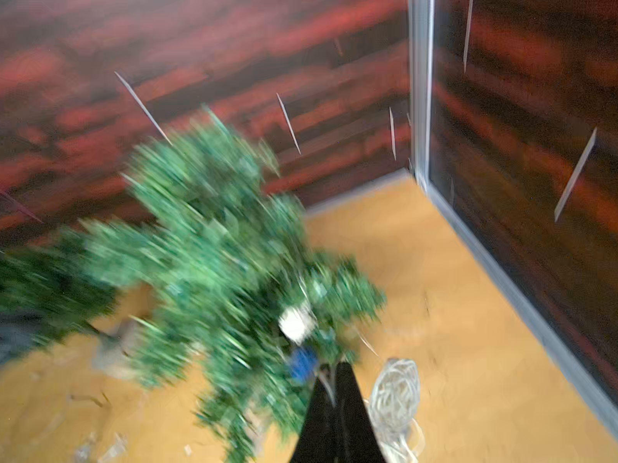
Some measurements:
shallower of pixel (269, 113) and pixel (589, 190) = Pixel (589, 190).
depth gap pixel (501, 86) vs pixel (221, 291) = 13.5 cm.
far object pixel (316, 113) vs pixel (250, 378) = Pixel (316, 113).
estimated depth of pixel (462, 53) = 40.2 cm.
